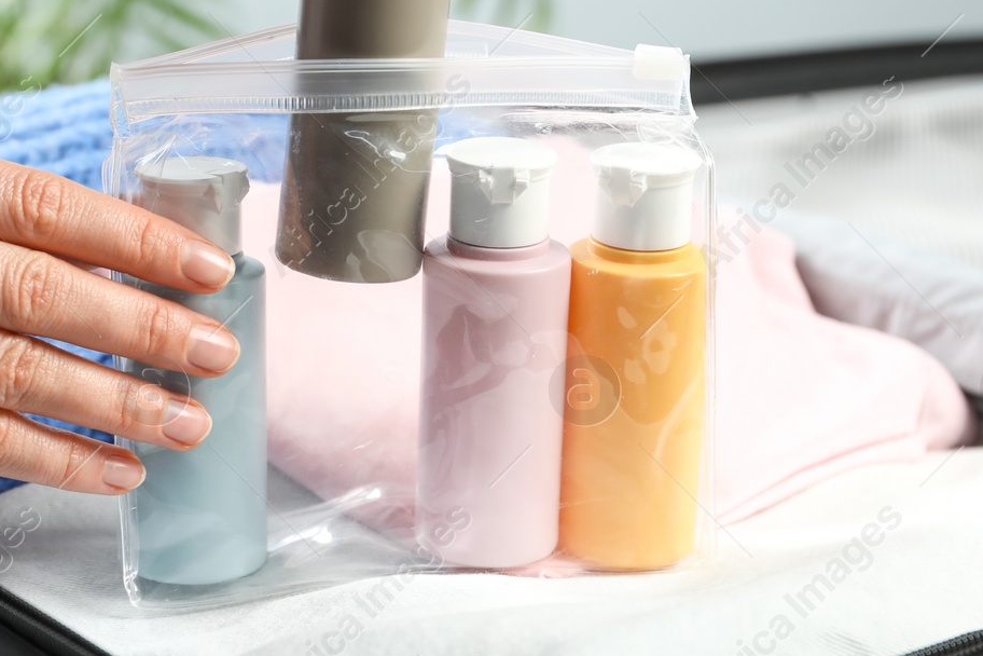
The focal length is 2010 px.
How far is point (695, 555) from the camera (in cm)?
55.8
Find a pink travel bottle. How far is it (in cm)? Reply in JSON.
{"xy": [493, 361], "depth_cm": 53.1}
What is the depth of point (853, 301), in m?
0.752
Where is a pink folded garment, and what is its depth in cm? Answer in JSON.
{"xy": [762, 376], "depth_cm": 64.4}
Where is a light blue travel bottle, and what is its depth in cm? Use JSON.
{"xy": [234, 453], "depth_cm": 54.4}
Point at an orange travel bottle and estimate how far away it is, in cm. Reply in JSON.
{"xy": [636, 365], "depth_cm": 53.4}
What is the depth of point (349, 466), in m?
0.577
